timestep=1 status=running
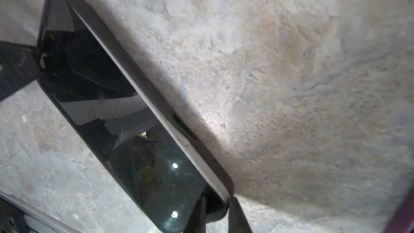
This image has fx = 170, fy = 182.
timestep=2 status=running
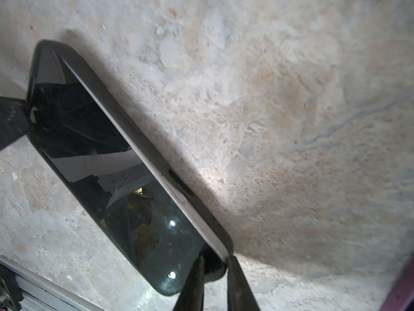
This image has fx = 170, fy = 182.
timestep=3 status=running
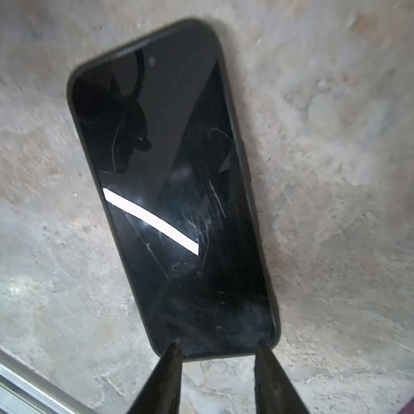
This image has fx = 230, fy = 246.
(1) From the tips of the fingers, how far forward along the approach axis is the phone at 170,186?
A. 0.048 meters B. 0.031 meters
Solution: A
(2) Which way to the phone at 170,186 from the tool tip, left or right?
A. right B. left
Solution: B
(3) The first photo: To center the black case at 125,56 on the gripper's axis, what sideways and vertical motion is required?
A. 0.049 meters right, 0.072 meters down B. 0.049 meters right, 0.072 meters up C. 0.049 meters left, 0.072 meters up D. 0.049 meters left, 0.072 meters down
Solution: C
